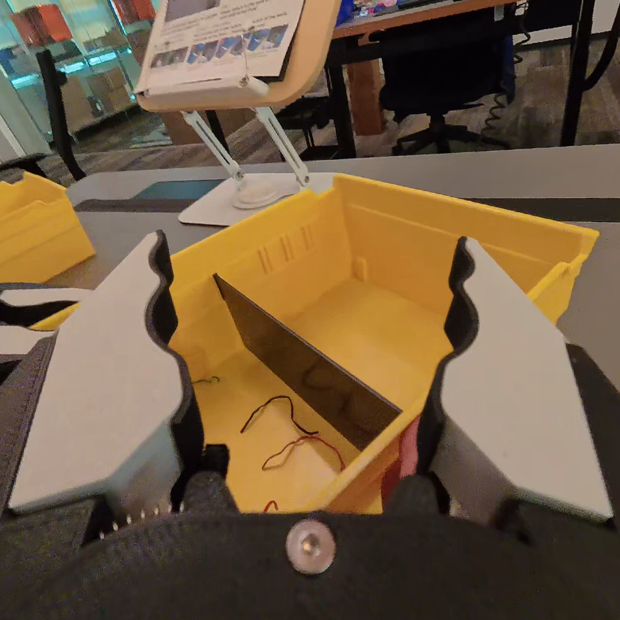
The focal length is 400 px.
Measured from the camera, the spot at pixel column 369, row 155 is 98.0 inches away.
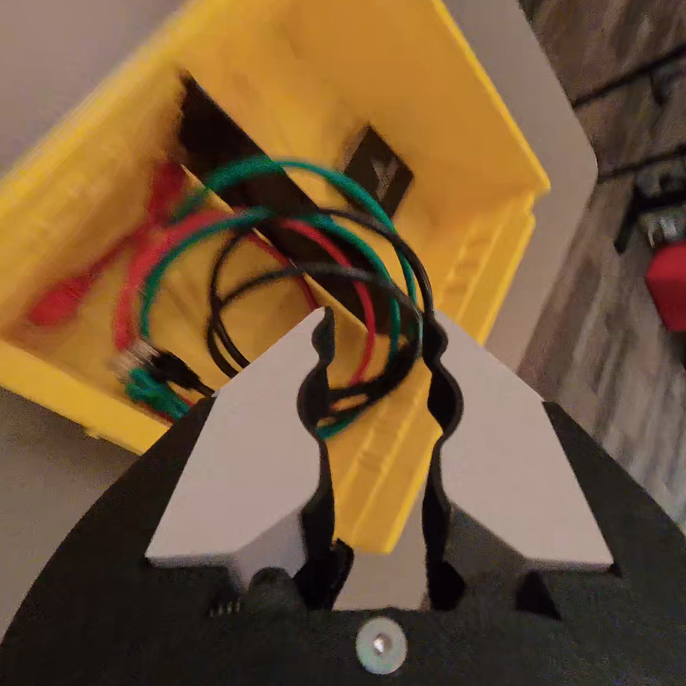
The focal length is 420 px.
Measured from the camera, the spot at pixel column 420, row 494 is 14.1 inches away.
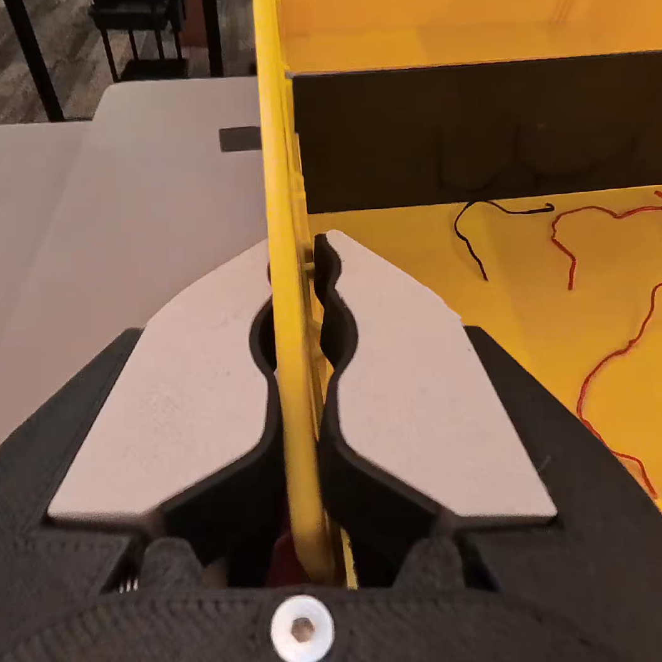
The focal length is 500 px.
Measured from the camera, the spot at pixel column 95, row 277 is 14.5 inches away.
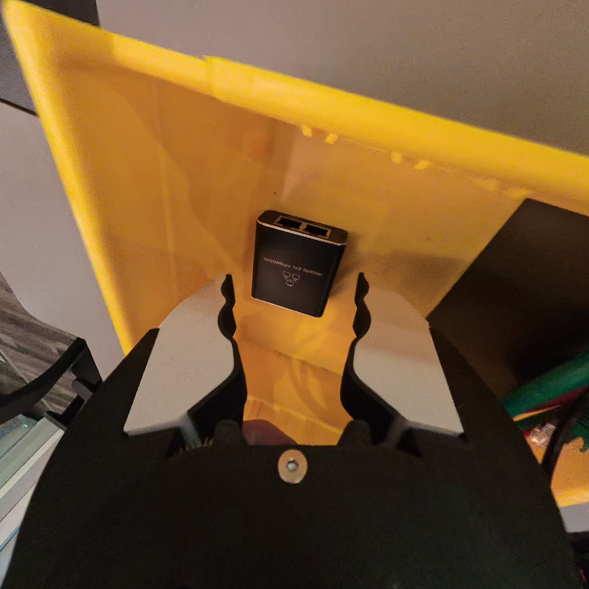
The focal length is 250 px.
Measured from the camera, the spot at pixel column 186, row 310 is 3.8 inches away.
